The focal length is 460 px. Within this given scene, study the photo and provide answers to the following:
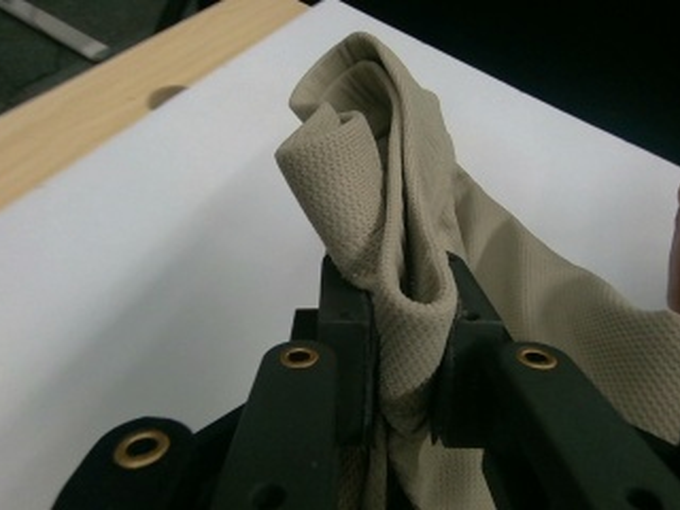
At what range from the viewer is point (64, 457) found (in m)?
0.233

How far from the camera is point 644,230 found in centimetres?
40.8

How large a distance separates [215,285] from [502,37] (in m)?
0.475

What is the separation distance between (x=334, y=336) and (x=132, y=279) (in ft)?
0.832

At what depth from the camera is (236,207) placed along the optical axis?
34.1 cm

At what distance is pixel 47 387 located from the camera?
0.250 meters

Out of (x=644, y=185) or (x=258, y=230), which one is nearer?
(x=258, y=230)

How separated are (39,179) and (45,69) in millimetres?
1334

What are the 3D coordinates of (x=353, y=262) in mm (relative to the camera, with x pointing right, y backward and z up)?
(3, -87, -1)

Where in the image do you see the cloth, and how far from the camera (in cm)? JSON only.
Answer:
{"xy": [398, 264], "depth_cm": 8.7}

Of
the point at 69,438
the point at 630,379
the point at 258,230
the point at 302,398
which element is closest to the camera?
the point at 302,398

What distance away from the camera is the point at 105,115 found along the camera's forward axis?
1.289 ft

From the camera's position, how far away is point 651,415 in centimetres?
8.3

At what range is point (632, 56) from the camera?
0.519 m

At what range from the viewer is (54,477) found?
0.748ft

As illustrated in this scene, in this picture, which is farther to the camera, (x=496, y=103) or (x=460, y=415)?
(x=496, y=103)

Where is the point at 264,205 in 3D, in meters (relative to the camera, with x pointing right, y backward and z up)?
(-0.056, -0.348, 0.037)

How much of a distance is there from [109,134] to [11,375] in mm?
210
